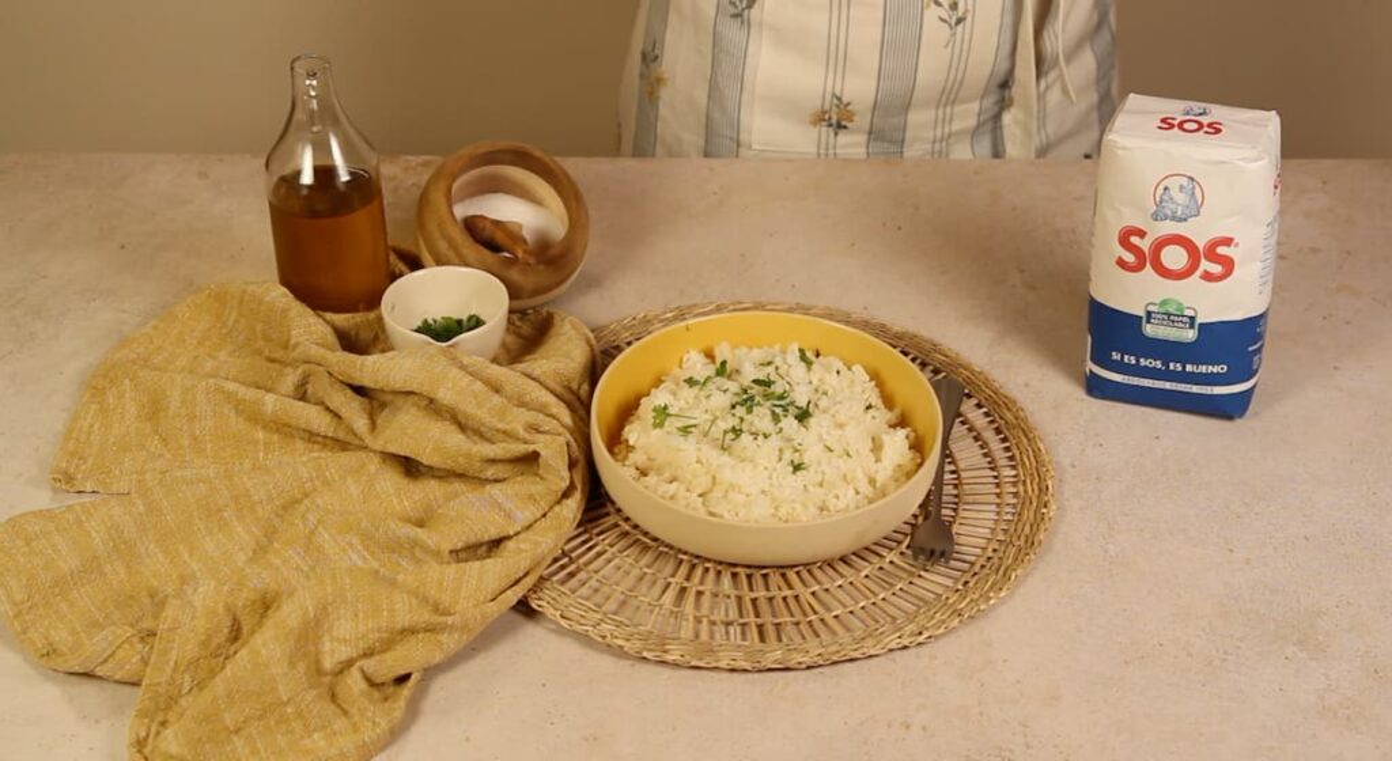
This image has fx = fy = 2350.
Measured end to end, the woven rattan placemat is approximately 29 centimeters.
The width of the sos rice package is 11 centimeters.
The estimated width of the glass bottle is 7 centimeters.
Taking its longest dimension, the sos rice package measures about 18 centimeters.
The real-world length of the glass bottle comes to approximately 16 centimeters.
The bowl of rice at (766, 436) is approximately 20 centimeters in width.
